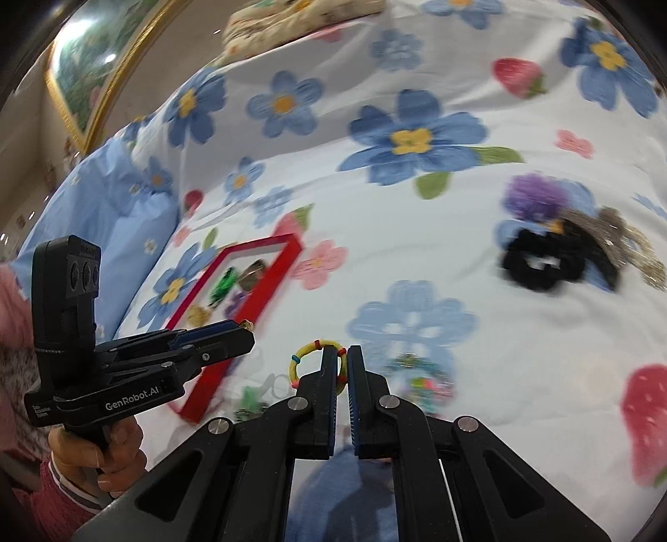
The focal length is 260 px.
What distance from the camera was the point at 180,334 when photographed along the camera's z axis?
168mm

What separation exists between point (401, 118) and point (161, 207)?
0.775 m

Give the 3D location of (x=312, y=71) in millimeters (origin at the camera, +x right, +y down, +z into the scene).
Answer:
(-55, -458, 404)

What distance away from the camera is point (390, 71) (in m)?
0.377

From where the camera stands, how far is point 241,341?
16.9cm

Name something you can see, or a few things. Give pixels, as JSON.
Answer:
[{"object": "yellow beaded ring", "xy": [307, 358]}]

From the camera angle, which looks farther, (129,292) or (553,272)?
(129,292)

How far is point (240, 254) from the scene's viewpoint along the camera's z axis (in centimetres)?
45.8

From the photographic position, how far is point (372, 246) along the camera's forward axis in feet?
0.978

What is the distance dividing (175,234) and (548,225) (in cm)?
91.0

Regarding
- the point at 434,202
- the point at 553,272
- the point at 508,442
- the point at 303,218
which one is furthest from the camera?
the point at 303,218

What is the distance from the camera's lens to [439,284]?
22.3 cm

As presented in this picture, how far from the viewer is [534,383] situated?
0.129 metres

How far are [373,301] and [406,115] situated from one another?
1.346 ft

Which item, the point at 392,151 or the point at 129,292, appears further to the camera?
the point at 129,292

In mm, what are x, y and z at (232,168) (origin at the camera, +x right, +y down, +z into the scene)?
(-288, -321, 602)

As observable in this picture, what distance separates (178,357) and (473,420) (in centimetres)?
14.9

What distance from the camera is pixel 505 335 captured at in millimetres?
164
